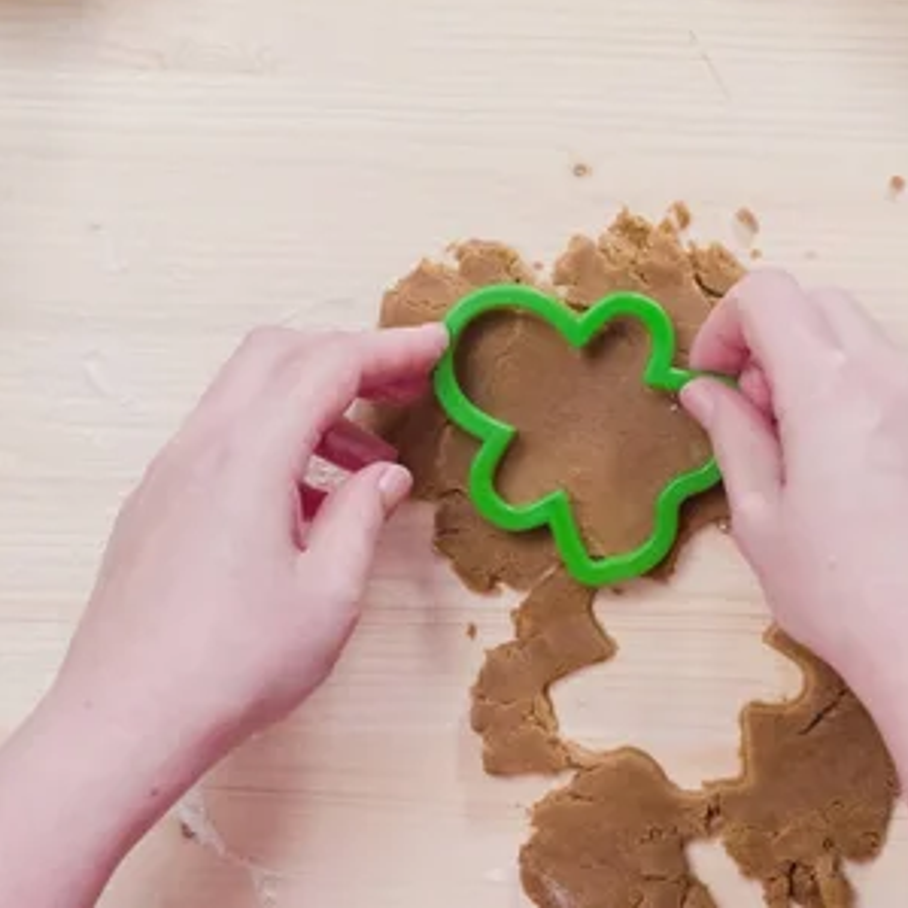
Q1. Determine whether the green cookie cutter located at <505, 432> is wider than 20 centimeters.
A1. no

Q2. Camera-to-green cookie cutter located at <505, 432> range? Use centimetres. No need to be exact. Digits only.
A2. 85

